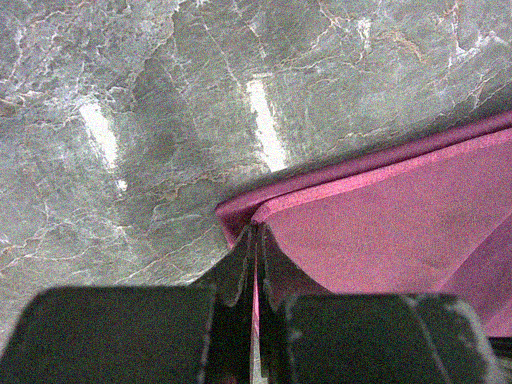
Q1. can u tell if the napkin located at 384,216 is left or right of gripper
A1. My answer: right.

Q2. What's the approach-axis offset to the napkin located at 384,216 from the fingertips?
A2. Something like 0.021 m.

